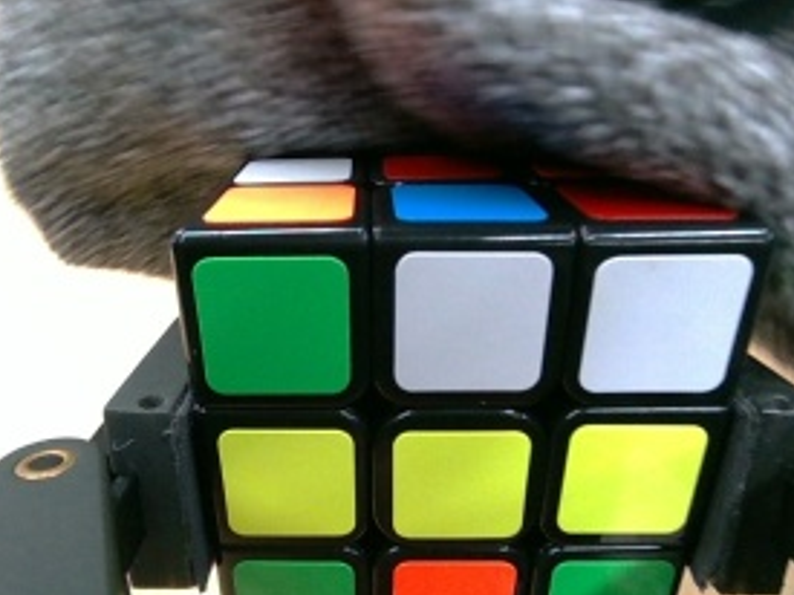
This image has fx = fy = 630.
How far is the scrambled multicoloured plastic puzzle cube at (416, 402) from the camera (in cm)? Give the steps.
True span ≈ 6.1 cm
Edges: (197, 402), (726, 402)
Span in the image = 726 − 197 = 529 px
Depth = focal length × true span ÷ span in the image = 630 × 6.1 ÷ 529 = 7.3 cm
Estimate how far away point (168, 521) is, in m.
0.075
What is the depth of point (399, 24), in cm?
8.3
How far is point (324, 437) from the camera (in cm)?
7.5
